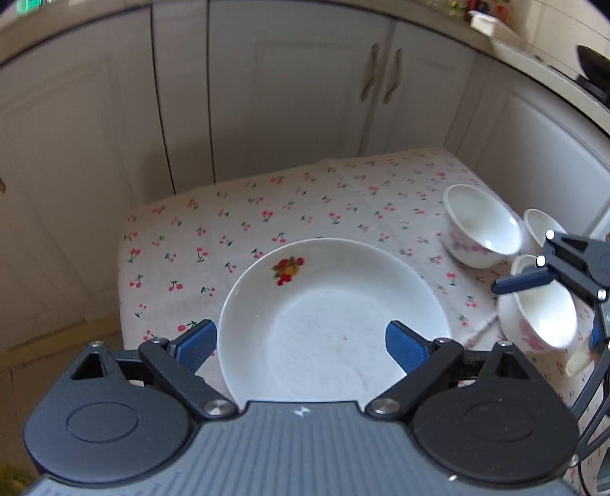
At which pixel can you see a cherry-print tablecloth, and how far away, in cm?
(305,198), 33.7 cm

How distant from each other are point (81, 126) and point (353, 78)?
0.53 metres

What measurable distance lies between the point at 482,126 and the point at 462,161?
0.15m

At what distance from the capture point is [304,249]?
0.25 m

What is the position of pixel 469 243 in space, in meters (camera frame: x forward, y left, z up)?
(0.257, -0.172, 0.013)

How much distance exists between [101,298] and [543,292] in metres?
0.90

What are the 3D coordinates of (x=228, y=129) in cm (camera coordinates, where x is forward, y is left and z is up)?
(48.4, 13.8, 23.8)

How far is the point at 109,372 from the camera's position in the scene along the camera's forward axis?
0.216ft

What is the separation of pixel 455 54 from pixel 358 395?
0.83 meters

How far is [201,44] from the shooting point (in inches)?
13.16

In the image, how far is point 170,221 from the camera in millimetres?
291

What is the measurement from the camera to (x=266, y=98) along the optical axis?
0.47 meters

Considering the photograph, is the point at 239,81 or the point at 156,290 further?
the point at 239,81

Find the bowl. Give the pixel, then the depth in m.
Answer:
[480,228], 0.321 m

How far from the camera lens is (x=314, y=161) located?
0.65 meters

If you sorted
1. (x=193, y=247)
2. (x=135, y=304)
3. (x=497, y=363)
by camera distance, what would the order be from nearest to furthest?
(x=497, y=363) → (x=135, y=304) → (x=193, y=247)

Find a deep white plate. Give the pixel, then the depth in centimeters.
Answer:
(331, 320), 24.1 centimeters

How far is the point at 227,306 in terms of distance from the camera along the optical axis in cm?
20.5

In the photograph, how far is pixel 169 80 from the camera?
355mm

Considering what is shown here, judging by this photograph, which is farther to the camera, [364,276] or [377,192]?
[377,192]
